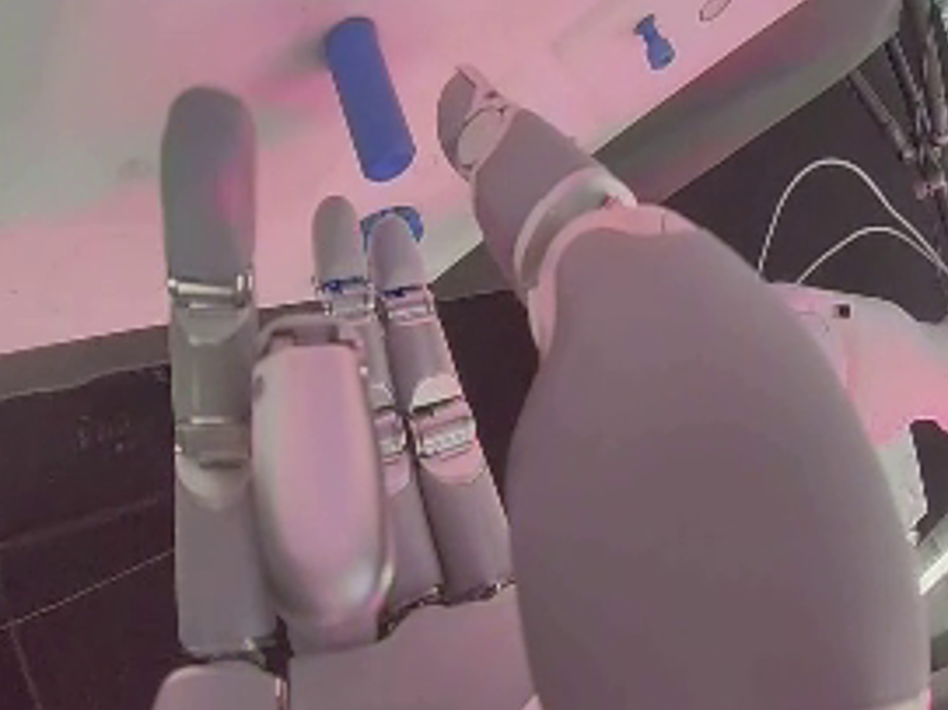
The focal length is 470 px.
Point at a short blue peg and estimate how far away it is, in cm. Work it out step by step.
Pixel: (369, 99)
Edges: (342, 23), (393, 176)
Size in pixels = sqrt((393 - 342)**2 + (176 - 23)**2) = 161 px
True size ~ 4.5 cm
Distance = focal length * true size / size in pixels = 470 * 4.5 / 161 = 13.1 cm
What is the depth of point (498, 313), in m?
1.044
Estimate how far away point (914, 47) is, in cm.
55.0
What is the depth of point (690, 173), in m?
0.645
